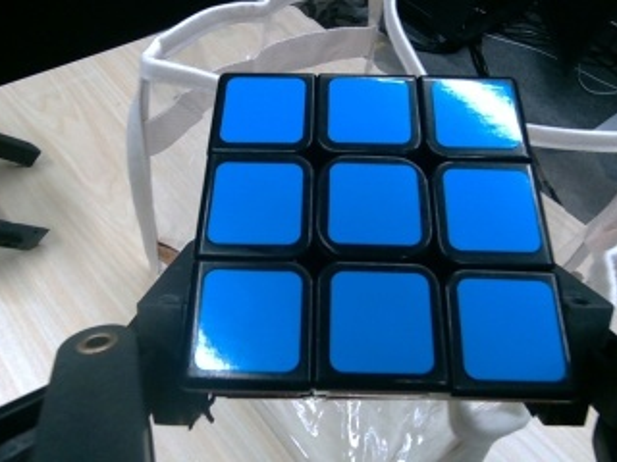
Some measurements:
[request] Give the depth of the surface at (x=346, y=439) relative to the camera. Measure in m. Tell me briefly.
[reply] The surface at (x=346, y=439) is at a depth of 0.302 m.
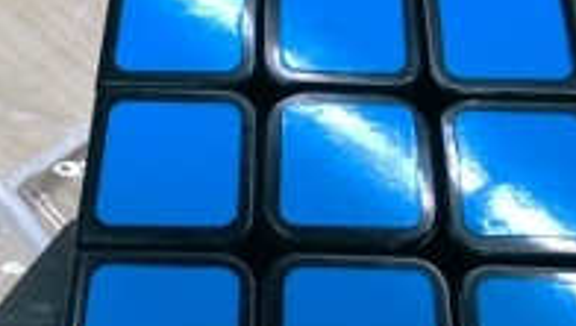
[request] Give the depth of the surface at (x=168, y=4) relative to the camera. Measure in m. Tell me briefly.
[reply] The surface at (x=168, y=4) is at a depth of 0.080 m.
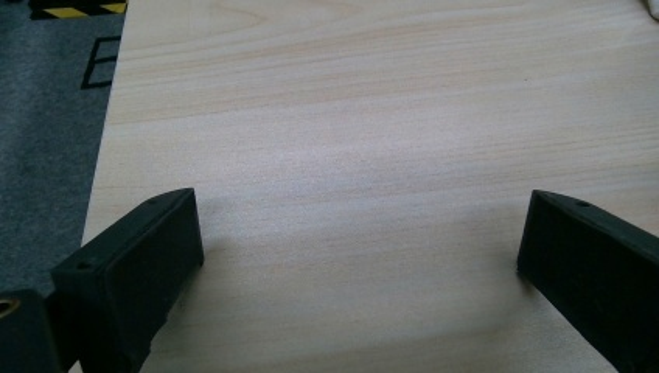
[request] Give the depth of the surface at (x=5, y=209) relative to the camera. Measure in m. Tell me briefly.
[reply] The surface at (x=5, y=209) is at a depth of 0.713 m.
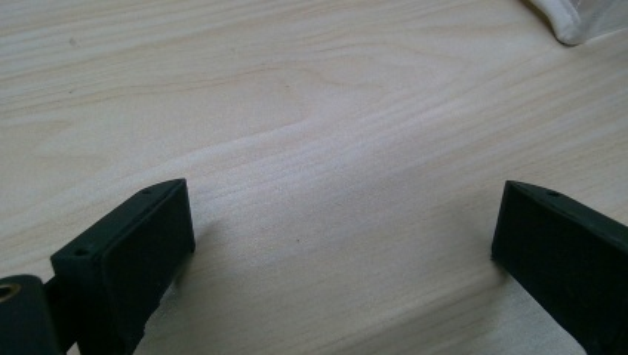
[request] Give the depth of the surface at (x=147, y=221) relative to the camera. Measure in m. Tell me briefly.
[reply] The surface at (x=147, y=221) is at a depth of 0.068 m.
